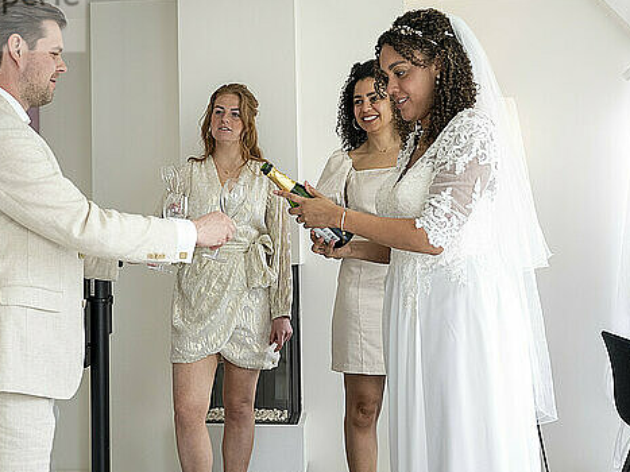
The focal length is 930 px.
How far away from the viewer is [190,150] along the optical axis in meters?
4.46

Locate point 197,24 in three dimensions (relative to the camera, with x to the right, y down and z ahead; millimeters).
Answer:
(-563, -1014, 4440)

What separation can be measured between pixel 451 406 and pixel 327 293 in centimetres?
199

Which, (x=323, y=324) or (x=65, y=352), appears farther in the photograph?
(x=323, y=324)

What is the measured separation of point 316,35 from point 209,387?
1.85 metres

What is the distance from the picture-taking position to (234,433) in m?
3.91

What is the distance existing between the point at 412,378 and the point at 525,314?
40 centimetres

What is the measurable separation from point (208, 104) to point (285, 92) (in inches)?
14.7

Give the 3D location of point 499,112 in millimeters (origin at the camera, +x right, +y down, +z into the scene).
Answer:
(580, -388, 2935)

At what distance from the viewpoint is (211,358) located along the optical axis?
12.5ft

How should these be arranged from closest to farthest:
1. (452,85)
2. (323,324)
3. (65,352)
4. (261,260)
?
(65,352) < (452,85) < (261,260) < (323,324)

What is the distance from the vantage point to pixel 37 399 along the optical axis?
7.28 ft

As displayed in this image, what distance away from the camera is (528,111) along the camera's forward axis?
15.7ft

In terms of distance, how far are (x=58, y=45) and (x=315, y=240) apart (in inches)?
43.2

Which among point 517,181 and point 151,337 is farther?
point 151,337

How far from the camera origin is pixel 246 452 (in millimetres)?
3921

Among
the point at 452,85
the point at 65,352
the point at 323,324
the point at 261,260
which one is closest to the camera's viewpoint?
the point at 65,352

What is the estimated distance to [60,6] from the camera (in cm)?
459

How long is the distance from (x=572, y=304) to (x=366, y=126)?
1.67 m

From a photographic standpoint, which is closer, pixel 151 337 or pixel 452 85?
pixel 452 85

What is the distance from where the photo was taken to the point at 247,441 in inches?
154

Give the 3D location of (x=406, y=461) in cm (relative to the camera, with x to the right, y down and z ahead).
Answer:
(27, 66, 274)

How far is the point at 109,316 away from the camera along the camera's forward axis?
283cm
